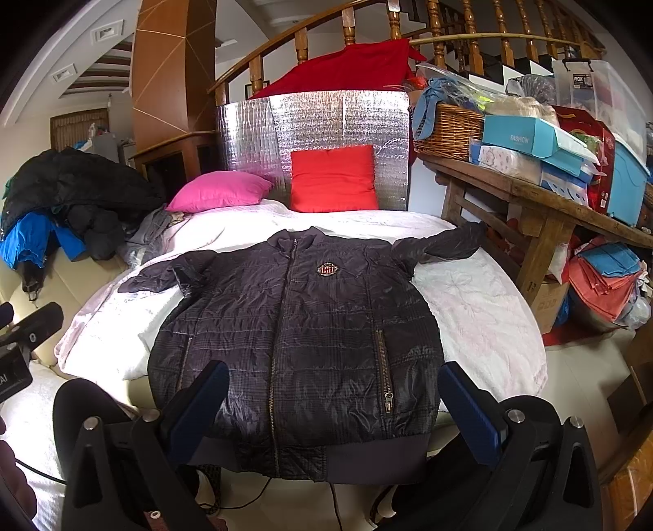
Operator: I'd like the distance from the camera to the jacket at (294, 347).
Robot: 36.9 cm
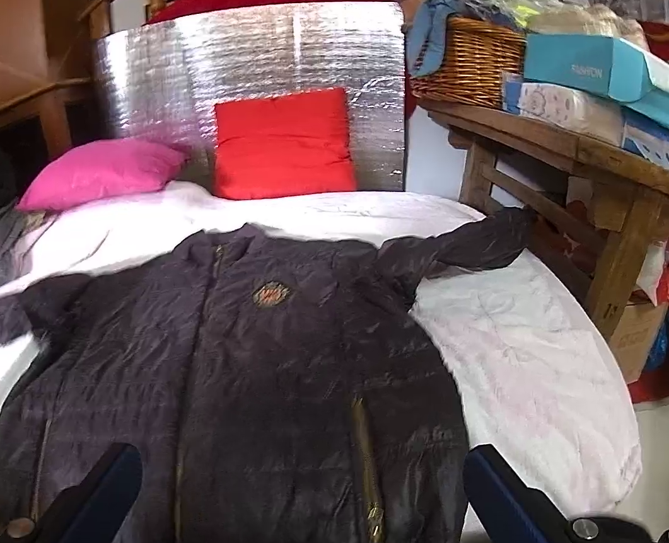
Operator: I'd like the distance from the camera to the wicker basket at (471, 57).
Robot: 74.3 cm
